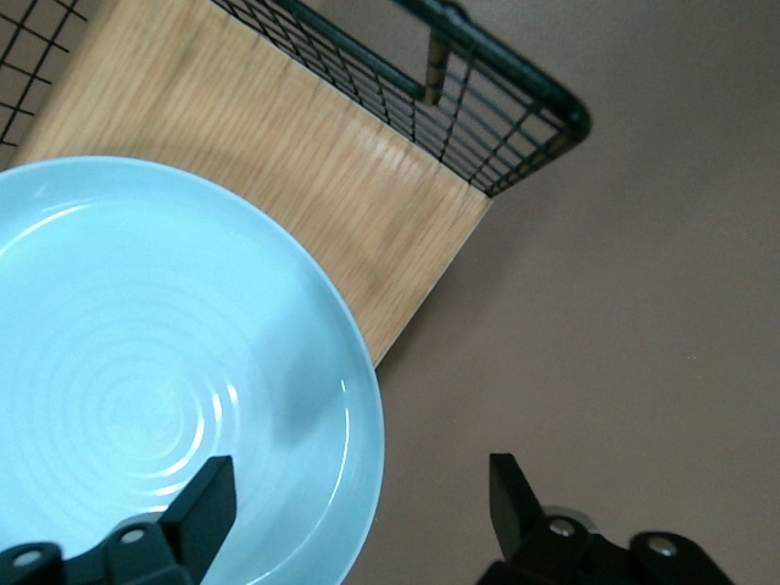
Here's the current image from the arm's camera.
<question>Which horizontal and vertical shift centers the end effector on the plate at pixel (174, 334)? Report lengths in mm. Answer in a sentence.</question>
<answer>Centering the claw on the plate means moving it 67 millimeters left and 45 millimeters up.</answer>
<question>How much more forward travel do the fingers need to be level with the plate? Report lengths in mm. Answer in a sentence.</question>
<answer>Projected onto the approach axis, the distance from the fingertips to the plate comes to 10 millimeters.</answer>
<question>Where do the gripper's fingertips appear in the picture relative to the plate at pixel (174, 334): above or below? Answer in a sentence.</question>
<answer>In the picture, the gripper's fingertips are below the plate at pixel (174, 334).</answer>
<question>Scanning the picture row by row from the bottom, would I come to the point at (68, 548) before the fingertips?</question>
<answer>Yes.</answer>
